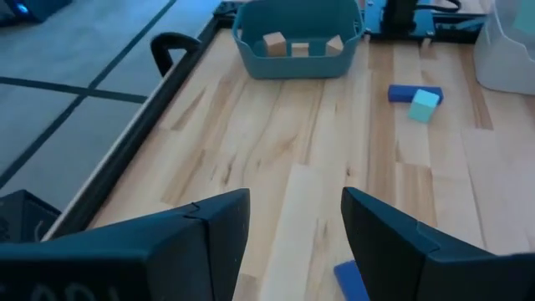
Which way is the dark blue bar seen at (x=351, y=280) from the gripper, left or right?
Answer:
right
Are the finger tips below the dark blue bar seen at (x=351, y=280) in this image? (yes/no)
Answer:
no
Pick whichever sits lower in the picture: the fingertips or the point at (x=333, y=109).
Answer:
the fingertips
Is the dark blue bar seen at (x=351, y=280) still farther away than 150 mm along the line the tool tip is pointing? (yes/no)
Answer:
no
